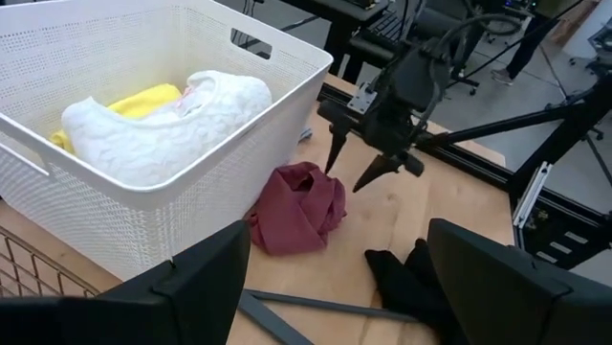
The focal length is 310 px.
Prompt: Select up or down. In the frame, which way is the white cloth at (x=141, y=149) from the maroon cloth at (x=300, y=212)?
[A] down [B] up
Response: B

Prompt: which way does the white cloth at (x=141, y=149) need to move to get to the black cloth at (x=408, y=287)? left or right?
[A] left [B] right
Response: B

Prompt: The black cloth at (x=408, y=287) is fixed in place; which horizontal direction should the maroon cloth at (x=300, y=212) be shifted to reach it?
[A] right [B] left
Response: A

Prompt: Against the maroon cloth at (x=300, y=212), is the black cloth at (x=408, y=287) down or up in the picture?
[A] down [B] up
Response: A

